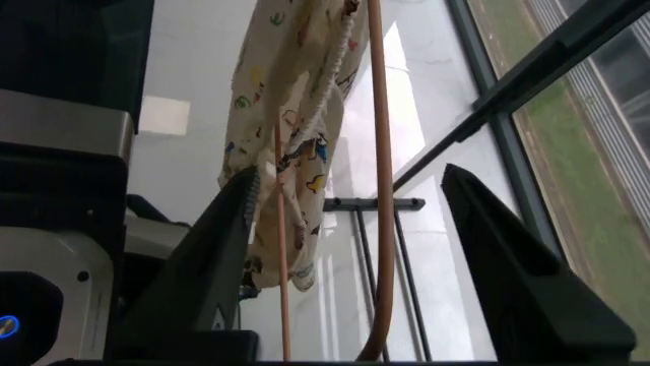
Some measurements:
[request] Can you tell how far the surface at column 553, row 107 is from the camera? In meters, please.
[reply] The surface at column 553, row 107 sits about 1.360 m away.
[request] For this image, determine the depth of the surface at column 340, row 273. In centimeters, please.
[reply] That's 104.2 cm.
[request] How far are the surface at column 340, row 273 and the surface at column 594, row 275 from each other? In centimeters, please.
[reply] It comes to 93.5 cm.
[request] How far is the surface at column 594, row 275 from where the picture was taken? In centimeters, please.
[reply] 116.7 cm from the camera.
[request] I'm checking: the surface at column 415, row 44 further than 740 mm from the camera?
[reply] Yes
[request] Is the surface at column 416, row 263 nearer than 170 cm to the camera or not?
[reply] Yes
